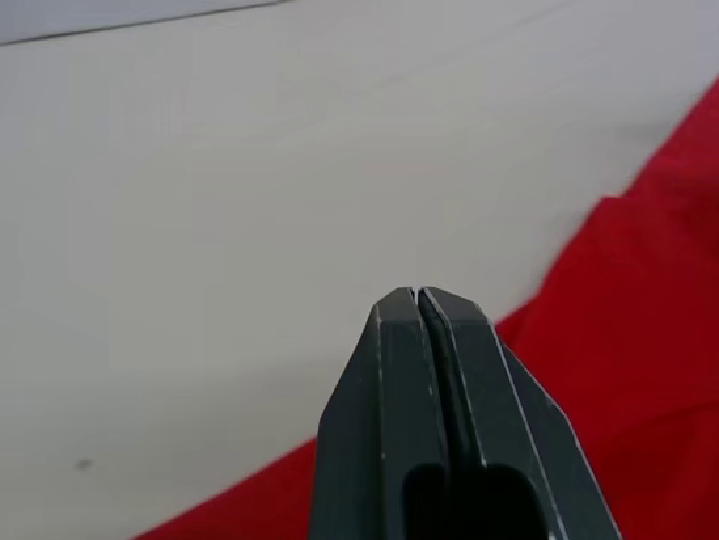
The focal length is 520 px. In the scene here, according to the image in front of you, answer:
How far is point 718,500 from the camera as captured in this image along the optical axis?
0.122 meters

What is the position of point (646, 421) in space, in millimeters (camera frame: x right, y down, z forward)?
(78, 41, 139)

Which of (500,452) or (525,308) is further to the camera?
(525,308)

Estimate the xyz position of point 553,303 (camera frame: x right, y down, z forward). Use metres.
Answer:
(0.067, 0.011, 0.178)

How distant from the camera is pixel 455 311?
0.079 m

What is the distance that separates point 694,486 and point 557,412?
0.291 ft

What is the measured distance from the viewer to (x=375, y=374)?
68mm

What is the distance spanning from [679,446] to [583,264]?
78 millimetres

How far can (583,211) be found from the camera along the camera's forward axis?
0.223 m

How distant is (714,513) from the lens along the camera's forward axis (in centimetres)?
12.0

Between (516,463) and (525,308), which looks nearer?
(516,463)

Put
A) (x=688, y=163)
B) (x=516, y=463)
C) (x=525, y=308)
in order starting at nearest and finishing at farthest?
(x=516, y=463), (x=525, y=308), (x=688, y=163)

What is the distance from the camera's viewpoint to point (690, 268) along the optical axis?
19.1 cm

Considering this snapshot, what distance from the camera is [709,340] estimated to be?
164mm

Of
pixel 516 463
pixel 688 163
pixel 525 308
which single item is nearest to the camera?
pixel 516 463

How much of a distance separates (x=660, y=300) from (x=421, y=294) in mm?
130

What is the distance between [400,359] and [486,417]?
0.044 ft

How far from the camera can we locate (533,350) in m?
0.161

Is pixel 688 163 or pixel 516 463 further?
pixel 688 163

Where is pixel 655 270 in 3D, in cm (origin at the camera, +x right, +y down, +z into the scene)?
(11.0, 0.0, 19.0)

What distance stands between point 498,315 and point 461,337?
10.8 cm

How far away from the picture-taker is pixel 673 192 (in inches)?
9.06

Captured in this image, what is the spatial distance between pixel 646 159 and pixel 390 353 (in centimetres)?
24.7
